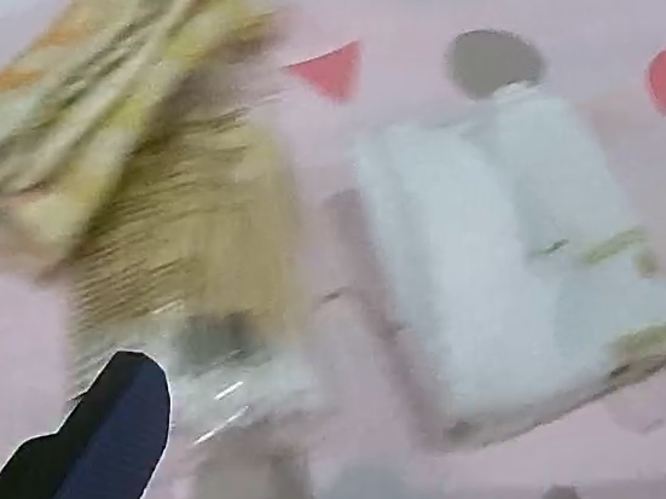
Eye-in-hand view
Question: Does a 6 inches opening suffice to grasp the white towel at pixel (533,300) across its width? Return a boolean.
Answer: True

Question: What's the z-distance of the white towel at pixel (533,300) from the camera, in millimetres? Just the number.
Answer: 178

